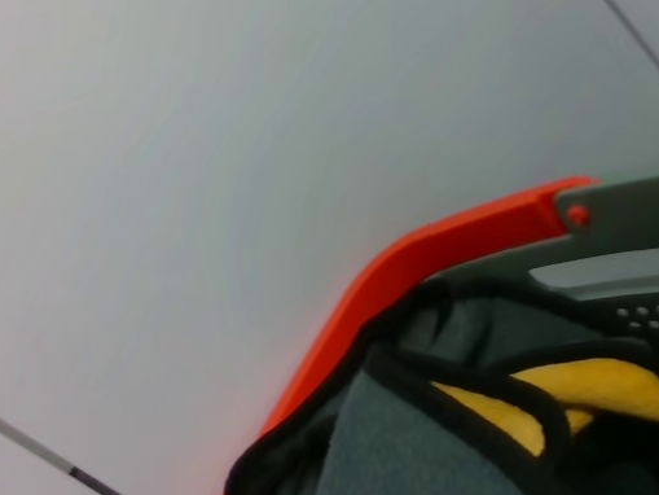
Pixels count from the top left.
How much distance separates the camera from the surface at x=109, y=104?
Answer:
about 0.416 m
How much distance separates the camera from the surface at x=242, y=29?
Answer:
about 0.444 m
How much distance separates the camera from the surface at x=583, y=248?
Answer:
about 0.341 m
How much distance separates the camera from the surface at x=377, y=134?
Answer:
about 0.471 m
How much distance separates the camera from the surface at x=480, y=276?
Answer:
about 0.392 m
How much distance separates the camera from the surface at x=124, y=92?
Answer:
about 0.419 m
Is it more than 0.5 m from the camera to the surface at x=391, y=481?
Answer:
no
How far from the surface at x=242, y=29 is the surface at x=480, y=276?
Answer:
about 0.192 m
